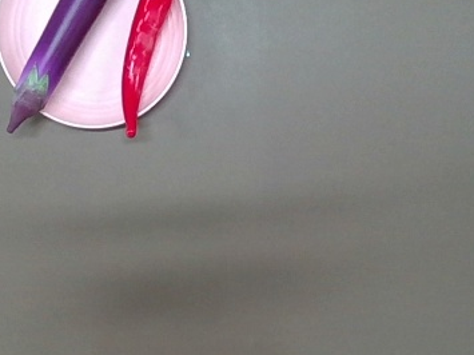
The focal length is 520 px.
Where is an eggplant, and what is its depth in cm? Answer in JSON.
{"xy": [80, 10], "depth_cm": 50.1}
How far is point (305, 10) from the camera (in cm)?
53.7
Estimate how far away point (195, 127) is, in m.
0.564
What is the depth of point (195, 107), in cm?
56.0
